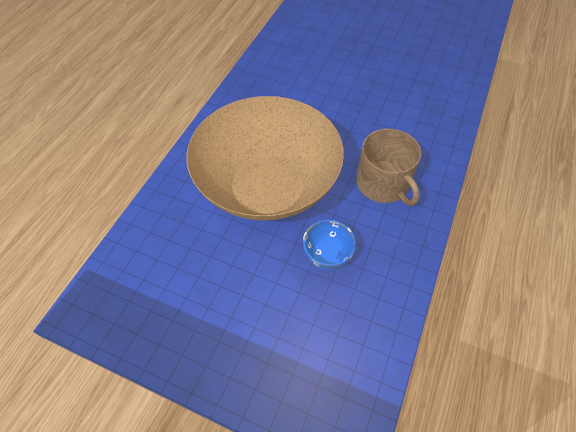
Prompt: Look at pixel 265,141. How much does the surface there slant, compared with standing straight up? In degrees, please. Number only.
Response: 43

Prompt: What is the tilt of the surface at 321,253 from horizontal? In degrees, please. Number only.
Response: 0

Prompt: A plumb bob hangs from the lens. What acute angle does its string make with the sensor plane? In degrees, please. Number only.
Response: 57

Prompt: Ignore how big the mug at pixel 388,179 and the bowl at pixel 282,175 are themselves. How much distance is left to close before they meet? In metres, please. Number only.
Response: 0.035

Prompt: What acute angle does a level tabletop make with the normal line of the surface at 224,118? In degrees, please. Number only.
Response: 24

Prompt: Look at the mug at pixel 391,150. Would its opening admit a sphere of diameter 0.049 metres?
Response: Yes

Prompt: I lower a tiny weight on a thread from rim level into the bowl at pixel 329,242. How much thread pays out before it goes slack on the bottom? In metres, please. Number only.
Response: 0.038

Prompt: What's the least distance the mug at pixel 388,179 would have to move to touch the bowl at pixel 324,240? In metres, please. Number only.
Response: 0.096

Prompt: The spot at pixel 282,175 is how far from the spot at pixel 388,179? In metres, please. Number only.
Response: 0.197

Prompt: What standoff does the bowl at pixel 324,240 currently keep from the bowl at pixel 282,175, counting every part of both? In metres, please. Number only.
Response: 0.027

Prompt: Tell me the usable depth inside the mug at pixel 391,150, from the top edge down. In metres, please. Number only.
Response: 0.084

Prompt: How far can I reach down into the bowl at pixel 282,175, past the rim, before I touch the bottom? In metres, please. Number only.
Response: 0.092

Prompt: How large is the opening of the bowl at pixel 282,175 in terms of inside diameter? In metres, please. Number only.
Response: 0.255

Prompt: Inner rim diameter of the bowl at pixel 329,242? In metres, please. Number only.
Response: 0.077

